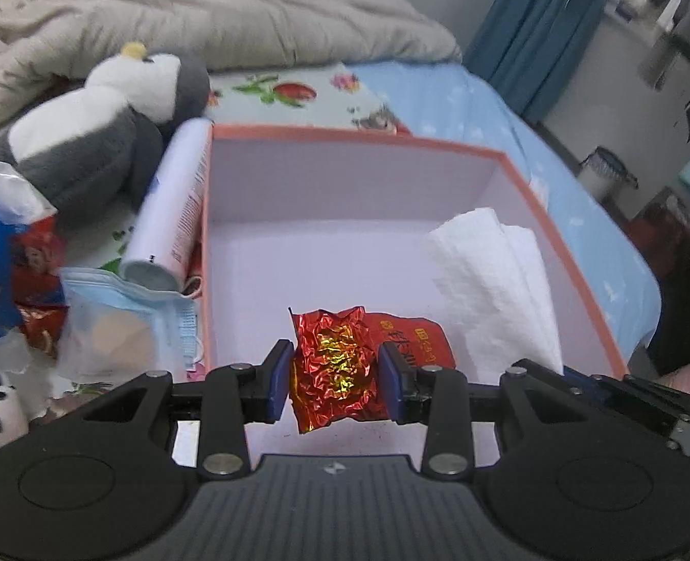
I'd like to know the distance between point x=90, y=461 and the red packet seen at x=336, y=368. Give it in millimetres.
Roughly 104 millimetres.

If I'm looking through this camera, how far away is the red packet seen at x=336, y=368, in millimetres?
About 147 millimetres.

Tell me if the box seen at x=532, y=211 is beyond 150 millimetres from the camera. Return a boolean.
True

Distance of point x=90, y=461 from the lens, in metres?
Somewhere near 0.051 metres.

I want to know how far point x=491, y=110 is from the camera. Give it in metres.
0.707 metres, roughly.

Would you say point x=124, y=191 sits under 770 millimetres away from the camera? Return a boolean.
True

